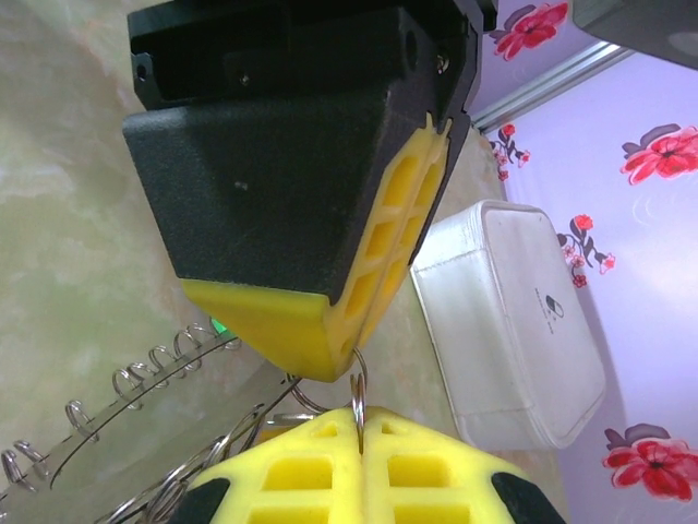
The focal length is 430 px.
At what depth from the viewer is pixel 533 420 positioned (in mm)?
386

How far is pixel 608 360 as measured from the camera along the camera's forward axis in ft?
1.953

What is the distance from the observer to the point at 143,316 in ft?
0.832

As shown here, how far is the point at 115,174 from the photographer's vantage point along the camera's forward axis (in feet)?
0.878

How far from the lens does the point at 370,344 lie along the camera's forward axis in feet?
1.270

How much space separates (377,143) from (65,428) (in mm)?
231

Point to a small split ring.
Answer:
[358, 391]

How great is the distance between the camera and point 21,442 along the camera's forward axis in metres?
0.197

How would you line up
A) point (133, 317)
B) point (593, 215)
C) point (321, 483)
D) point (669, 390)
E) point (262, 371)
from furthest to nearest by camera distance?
point (593, 215) > point (669, 390) > point (262, 371) > point (133, 317) > point (321, 483)

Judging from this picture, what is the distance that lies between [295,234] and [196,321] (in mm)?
228

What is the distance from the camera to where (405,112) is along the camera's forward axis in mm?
68

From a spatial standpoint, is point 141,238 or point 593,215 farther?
point 593,215

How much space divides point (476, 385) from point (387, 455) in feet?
1.245

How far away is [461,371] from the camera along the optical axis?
0.429 metres

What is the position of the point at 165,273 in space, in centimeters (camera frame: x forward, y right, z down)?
(27.1, -12.0, 0.7)

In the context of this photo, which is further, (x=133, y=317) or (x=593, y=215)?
(x=593, y=215)

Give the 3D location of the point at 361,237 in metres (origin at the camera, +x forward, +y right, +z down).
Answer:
(0.073, 0.002, -0.004)

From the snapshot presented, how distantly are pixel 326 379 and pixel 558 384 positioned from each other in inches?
15.98
